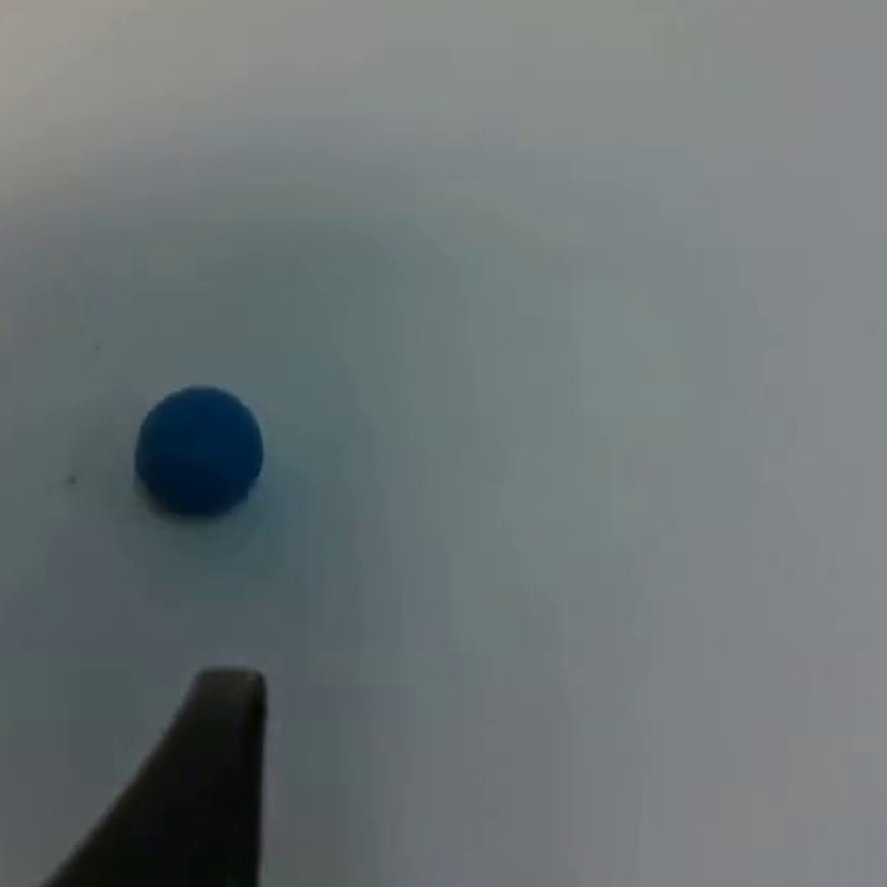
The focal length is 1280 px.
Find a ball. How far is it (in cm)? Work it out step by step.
Location: (202, 446)
Opposite edges: (199, 387), (199, 518)
Span in pixels = 518 − 387 = 131 px
True span ≈ 4.6 cm
Depth = focal length × true span ÷ span in pixels = 1280 × 4.6 ÷ 131 = 44.9 cm
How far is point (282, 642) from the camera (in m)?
0.442
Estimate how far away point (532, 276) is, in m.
0.512
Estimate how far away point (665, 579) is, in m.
0.448
